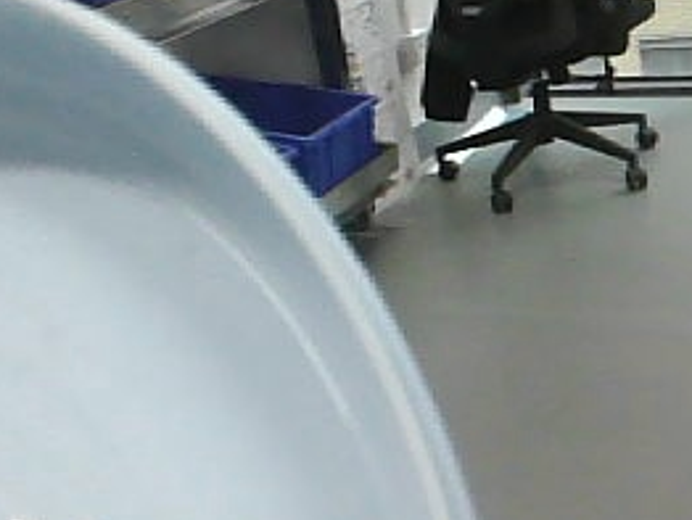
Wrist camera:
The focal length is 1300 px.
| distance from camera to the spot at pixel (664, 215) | 307 cm |
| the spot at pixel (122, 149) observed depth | 18 cm |
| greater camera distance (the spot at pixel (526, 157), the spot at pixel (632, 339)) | The spot at pixel (526, 157) |
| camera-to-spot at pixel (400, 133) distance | 356 cm |
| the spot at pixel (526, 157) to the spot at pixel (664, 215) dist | 49 cm |
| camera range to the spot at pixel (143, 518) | 17 cm |
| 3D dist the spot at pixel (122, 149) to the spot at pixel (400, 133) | 341 cm |
